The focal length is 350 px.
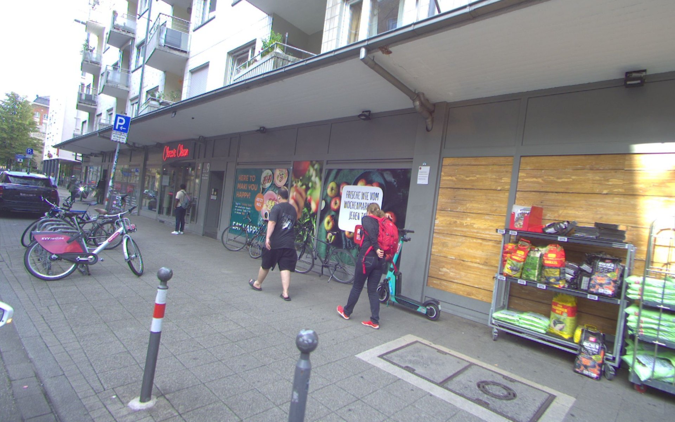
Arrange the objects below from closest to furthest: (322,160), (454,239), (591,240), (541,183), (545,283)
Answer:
(591,240), (545,283), (541,183), (454,239), (322,160)

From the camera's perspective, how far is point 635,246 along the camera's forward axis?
3793 mm

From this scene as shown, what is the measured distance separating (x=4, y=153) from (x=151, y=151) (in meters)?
51.9

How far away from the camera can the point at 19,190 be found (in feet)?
38.2

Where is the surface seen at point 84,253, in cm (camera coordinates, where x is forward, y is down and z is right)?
(546, 49, -400)

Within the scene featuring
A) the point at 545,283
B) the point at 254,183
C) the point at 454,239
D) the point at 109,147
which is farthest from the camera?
the point at 109,147

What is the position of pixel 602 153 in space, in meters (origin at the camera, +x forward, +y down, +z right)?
(4.40, -0.81, 3.33)

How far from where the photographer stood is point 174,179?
652 inches

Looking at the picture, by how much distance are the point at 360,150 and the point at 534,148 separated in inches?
130

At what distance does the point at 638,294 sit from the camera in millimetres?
3476

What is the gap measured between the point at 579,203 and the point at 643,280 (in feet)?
3.82

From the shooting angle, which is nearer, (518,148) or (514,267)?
(514,267)

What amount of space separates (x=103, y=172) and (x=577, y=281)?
2688 cm

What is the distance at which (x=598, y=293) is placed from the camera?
150 inches

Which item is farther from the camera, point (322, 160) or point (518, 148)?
point (322, 160)

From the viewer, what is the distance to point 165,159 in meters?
14.8

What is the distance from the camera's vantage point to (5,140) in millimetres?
51696

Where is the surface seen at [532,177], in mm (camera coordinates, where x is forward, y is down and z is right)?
(4956, -598, 2758)

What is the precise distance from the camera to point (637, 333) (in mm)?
3482

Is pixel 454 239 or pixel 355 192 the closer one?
pixel 454 239

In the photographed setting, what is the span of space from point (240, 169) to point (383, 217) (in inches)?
277

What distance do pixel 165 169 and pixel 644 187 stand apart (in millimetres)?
18494

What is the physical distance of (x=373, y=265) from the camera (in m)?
4.42
